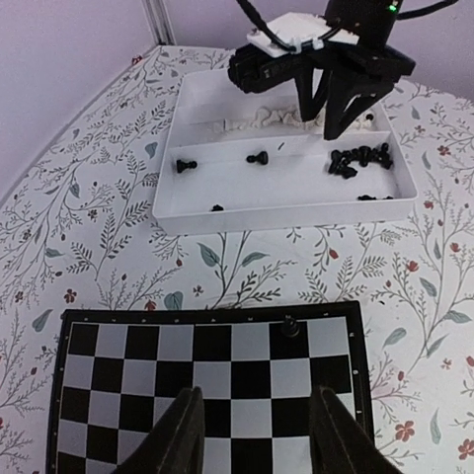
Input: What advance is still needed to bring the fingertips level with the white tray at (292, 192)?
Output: 283 millimeters
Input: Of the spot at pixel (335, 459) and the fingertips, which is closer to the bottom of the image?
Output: The spot at pixel (335, 459)
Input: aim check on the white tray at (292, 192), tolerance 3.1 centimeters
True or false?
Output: False
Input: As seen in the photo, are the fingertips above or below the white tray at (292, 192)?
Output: Below
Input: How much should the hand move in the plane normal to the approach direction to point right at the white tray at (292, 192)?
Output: 38 millimeters right; 29 millimeters down
